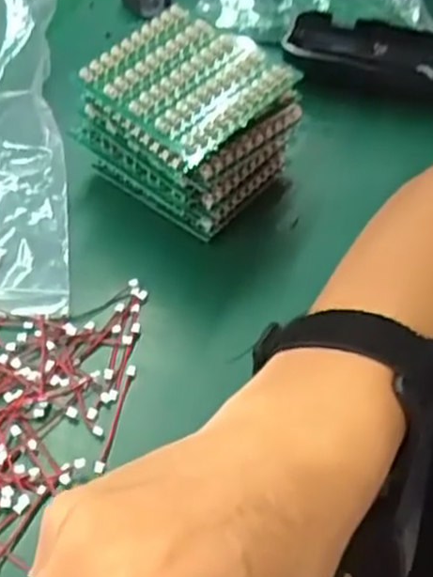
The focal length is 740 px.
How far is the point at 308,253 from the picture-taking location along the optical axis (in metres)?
0.440

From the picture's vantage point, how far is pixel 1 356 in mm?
360

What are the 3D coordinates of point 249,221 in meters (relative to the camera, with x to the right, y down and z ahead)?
(0.018, -0.036, 0.427)

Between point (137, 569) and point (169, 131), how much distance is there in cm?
24.9

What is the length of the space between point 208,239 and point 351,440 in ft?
0.695

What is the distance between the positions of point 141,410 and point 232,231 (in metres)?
0.122

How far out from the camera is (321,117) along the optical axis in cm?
48.9

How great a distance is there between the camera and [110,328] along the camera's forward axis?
0.380m

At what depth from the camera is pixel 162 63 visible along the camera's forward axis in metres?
0.398

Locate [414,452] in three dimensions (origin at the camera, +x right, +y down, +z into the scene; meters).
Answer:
(0.067, 0.056, 0.250)

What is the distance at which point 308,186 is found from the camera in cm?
45.9

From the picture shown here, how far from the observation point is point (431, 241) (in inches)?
12.77

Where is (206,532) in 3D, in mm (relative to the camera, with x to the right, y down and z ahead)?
(-3, 62, 182)

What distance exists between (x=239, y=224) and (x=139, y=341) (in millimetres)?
96

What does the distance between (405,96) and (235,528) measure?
1.247ft

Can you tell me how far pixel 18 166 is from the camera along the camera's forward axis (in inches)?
17.33

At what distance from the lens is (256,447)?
0.217m
